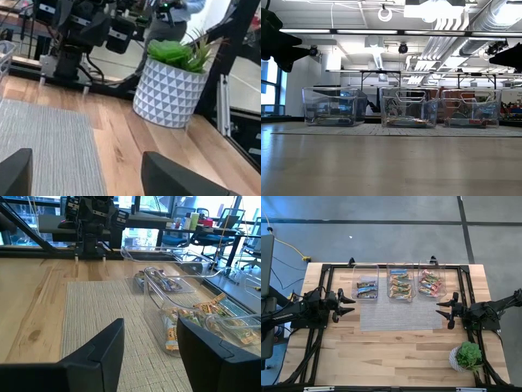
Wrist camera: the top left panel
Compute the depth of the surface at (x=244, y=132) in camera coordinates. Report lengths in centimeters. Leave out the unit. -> 80.3
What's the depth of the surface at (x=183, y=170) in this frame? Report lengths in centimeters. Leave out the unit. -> 9.3
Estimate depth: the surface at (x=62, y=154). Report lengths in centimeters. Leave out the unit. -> 44.6
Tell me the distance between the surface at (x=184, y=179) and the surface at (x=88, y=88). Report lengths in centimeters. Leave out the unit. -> 67.8
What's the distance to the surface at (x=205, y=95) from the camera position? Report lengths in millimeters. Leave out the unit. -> 811
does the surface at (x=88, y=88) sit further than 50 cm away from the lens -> yes
